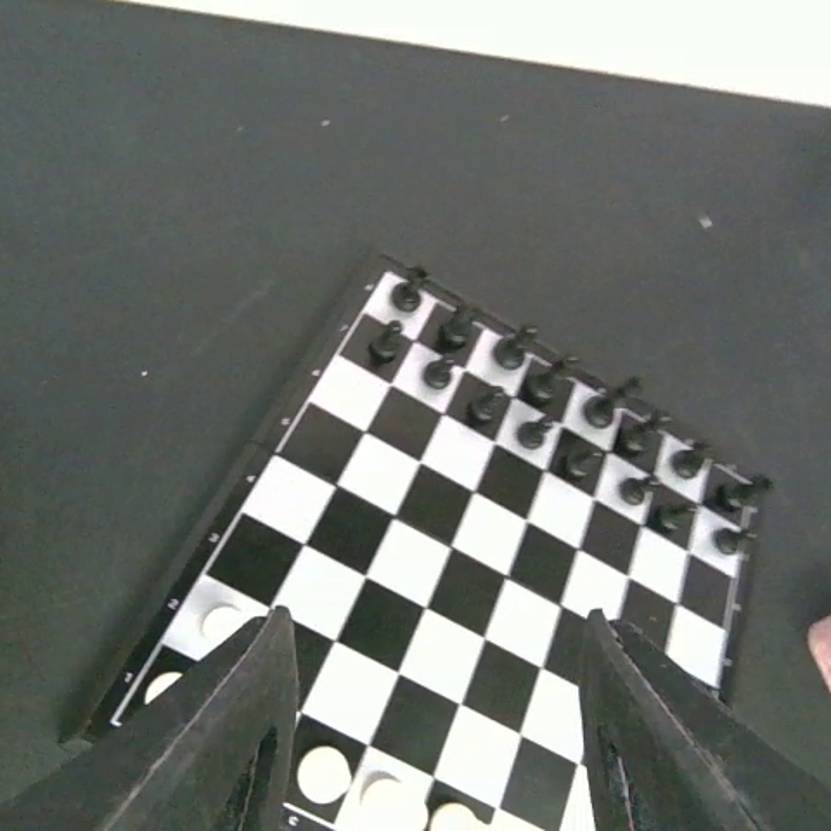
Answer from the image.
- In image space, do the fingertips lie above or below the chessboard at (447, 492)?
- below
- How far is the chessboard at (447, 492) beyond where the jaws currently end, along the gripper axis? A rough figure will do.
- 22 cm
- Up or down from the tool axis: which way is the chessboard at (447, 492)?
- down
